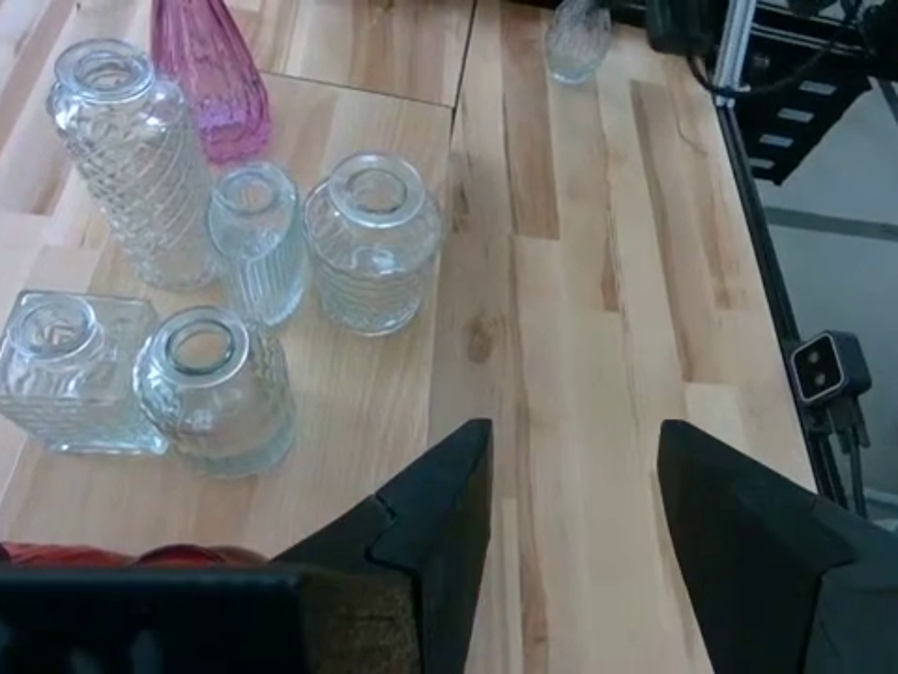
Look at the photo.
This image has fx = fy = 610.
Tell me the distance from the viewpoint to the pink vase near (199, 47). In mm, please. A rough figure will do. Return JSON. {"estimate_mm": 348}
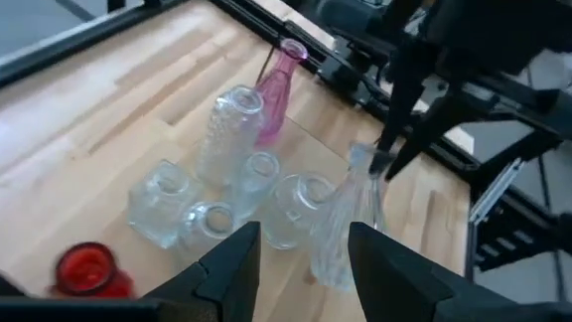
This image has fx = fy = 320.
Tell me the distance from the viewpoint to the pink vase near (272, 87). In mm, please. A rough figure will do. Return JSON. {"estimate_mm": 415}
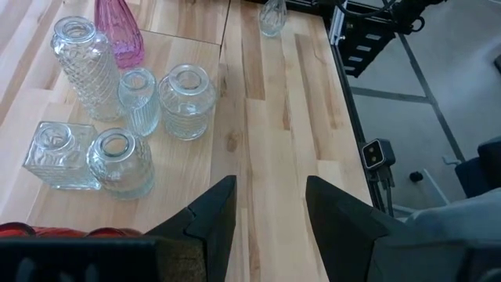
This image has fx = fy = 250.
Tell me the distance from the viewpoint to the pink vase near (113, 18). In mm, please. A rough figure will do. Return JSON. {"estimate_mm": 347}
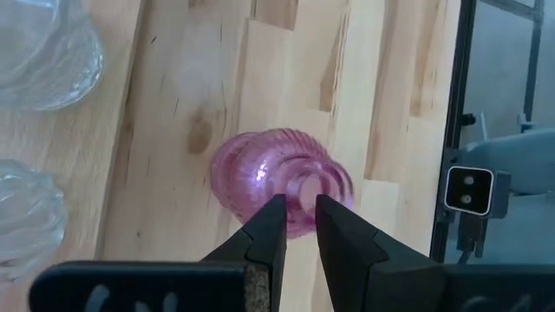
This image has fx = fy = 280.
Tell me the distance from the viewpoint to the rounder fluted red vase near (270, 163). In mm, please. A rough figure will do. Return JSON. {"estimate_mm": 128}
